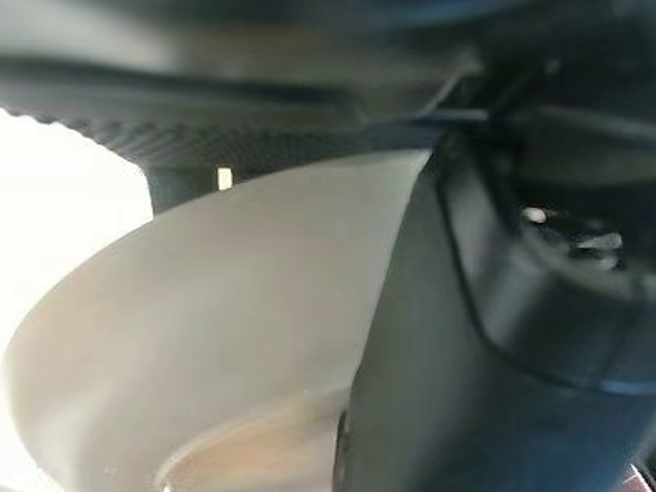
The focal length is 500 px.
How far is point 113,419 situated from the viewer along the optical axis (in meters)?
0.094

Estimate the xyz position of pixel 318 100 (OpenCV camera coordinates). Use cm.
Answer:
(-0.1, -1.6, 5.8)

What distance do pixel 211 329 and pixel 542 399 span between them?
0.171 ft

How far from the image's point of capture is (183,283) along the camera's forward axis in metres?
0.083

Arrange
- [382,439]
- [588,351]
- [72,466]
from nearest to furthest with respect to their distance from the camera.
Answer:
1. [588,351]
2. [382,439]
3. [72,466]

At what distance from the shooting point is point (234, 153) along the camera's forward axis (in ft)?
0.243

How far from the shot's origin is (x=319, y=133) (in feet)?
0.222

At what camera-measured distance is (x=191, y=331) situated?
0.083 metres

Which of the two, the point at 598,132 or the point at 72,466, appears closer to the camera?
the point at 598,132

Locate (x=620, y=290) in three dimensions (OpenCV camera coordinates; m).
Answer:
(0.026, 0.004, 0.045)

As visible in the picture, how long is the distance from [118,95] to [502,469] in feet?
0.203

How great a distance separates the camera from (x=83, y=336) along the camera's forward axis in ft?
0.302

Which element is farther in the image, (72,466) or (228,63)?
(72,466)

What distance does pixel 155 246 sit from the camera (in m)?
0.085

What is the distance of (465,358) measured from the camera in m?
0.053

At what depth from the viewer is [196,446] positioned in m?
0.093

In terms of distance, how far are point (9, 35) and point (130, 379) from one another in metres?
0.058

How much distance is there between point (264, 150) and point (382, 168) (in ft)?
0.057

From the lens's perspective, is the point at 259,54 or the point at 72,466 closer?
the point at 259,54

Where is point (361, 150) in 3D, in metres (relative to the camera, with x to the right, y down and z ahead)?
(0.005, -0.013, 0.073)

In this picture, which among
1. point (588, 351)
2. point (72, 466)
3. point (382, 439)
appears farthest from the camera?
point (72, 466)

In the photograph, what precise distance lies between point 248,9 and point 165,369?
0.199 feet
